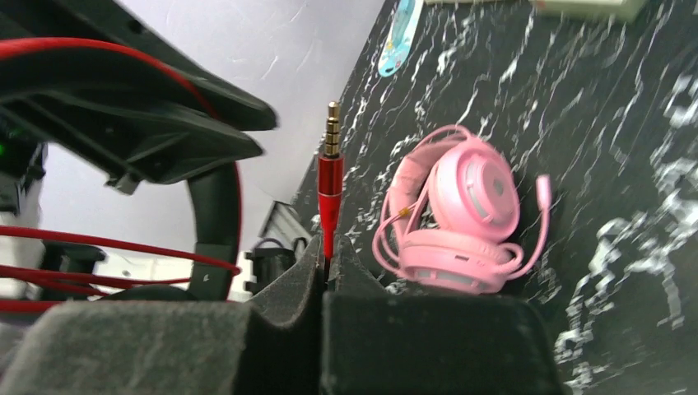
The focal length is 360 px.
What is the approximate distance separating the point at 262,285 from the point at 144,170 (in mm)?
318

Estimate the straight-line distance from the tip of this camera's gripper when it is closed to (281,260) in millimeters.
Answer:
384

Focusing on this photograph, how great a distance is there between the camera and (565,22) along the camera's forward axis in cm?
40.1

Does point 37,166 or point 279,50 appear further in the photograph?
point 279,50

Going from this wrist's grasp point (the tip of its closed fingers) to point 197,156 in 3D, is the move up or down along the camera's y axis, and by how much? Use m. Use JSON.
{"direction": "up", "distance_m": 0.042}

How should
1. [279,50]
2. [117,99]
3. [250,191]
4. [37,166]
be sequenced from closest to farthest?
1. [117,99]
2. [37,166]
3. [279,50]
4. [250,191]

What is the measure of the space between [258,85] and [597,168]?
2.010ft

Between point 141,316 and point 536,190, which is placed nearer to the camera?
point 141,316

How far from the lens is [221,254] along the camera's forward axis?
0.224m

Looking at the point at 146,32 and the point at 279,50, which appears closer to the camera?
the point at 146,32

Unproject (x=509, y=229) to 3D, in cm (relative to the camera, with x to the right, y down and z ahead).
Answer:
(15.4, 2.7, 34.4)

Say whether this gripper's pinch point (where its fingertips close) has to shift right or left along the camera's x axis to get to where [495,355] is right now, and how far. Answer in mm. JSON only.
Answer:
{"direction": "right", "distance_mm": 20}

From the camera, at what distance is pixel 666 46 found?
0.318 m

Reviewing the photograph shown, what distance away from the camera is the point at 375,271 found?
525mm

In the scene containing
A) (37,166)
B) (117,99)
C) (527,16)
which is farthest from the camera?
(527,16)

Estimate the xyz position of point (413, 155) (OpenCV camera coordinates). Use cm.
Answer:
(8.4, -6.1, 47.1)

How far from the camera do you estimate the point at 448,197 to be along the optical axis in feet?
1.074

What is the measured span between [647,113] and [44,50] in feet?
1.397

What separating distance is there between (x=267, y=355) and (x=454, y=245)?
0.971ft

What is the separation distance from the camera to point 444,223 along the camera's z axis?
1.102ft

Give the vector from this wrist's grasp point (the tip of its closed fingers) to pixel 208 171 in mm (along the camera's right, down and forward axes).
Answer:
(-75, -35, 61)

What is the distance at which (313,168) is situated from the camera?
764mm

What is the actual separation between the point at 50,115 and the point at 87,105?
25mm

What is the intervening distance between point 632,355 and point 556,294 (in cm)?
7.0

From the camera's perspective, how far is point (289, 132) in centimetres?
80.0

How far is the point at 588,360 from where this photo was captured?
295mm

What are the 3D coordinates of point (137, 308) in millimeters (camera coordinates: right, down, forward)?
(-20, 10, 33)
